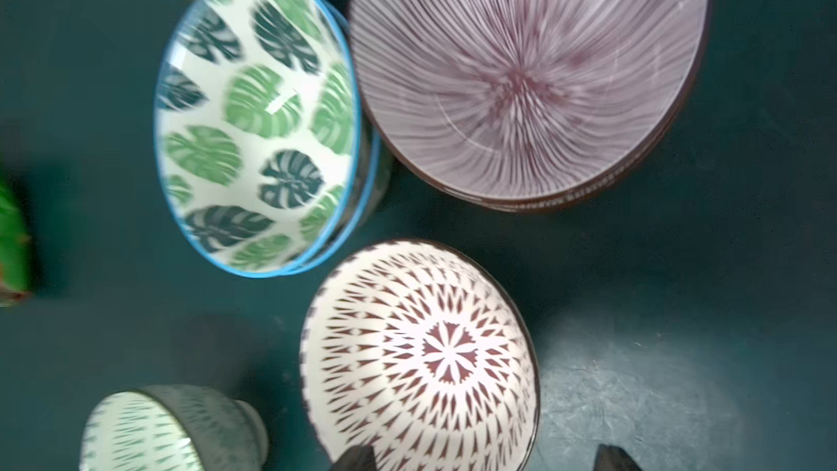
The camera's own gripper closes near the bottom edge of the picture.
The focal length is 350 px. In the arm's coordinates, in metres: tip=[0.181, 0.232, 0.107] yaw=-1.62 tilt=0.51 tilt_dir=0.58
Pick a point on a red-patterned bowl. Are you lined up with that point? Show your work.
Red-patterned bowl: at (525, 74)
Going straight down, the gripper lands at: (518, 382)
Gap right in the image ≈ 0.001 m
Gap up in the image ≈ 0.129 m
Image right, in the arm's axes = (cos(yaw), sin(yaw)) = (cos(-1.62), sin(-1.62)) = (-0.049, -0.999)
Image up, in the arm's axes = (-sin(yaw), cos(yaw)) = (0.999, -0.049)
Move = gap right * image right + gap up * image up = 0.001 * (-0.049, -0.999) + 0.129 * (0.999, -0.049) = (0.129, -0.007) m
New position = tip + move = (0.181, 0.232) + (0.129, -0.007) = (0.310, 0.225) m
Distance to move = sqrt(0.129^2 + (-0.007)^2) = 0.129 m
Lined up (within 0.02 m)? 0.129 >= 0.02, so no
